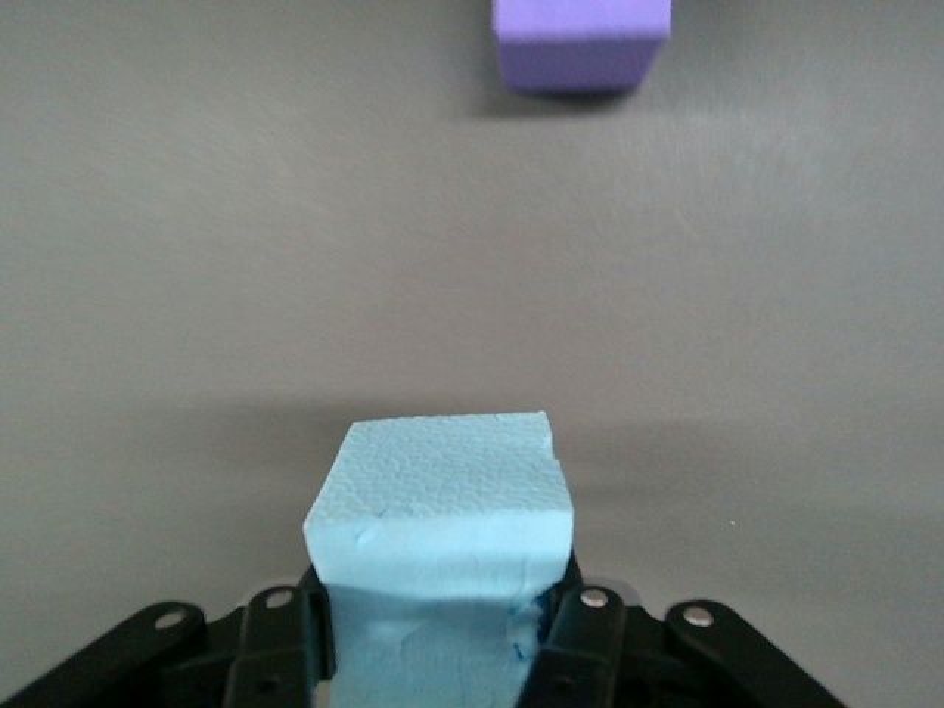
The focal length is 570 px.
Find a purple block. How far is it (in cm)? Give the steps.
Location: (578, 42)
Edge pixels: (496, 47), (660, 47)
Span in pixels = 660 - 496 = 164 px
Real span: about 6.2 cm
Distance from the camera = focal length * real span / span in pixels = 570 * 6.2 / 164 = 21.5 cm
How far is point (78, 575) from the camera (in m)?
0.319
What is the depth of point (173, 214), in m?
0.286
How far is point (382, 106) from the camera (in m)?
0.268
